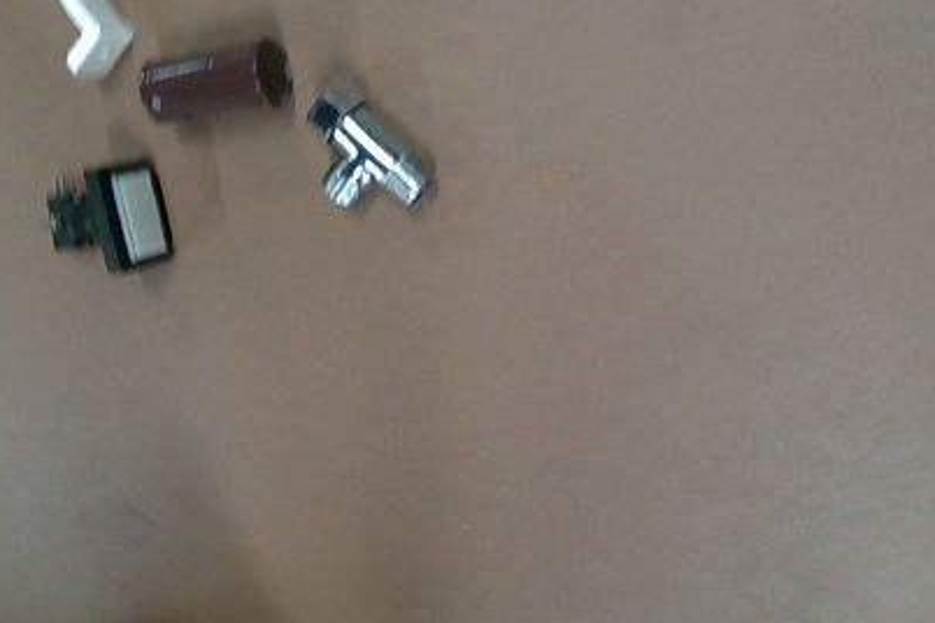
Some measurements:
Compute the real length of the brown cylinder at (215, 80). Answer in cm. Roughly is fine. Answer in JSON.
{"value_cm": 7}

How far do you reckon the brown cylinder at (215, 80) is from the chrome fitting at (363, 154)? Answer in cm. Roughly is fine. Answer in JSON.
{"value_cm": 7}

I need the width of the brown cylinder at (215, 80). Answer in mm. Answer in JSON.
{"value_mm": 26}

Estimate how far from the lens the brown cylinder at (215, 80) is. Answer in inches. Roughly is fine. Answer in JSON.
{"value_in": 15}

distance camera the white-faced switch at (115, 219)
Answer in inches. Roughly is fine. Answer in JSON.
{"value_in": 16}

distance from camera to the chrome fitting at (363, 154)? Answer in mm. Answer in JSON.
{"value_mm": 383}

